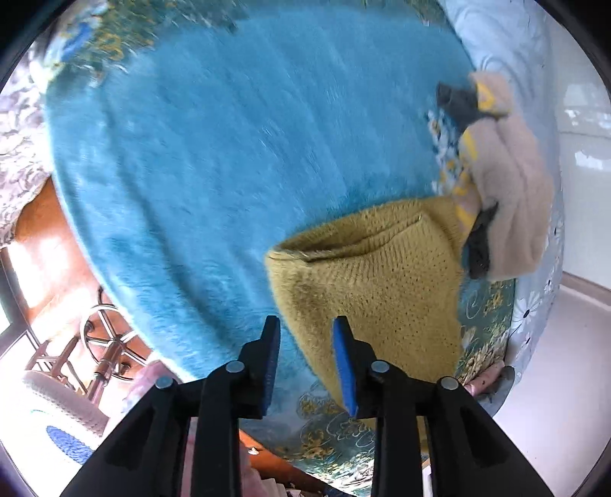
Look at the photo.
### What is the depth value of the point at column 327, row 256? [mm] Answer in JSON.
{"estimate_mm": 219}

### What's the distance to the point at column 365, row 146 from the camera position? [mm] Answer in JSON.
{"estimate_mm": 225}

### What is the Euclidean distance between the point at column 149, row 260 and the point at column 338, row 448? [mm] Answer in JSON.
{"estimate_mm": 437}

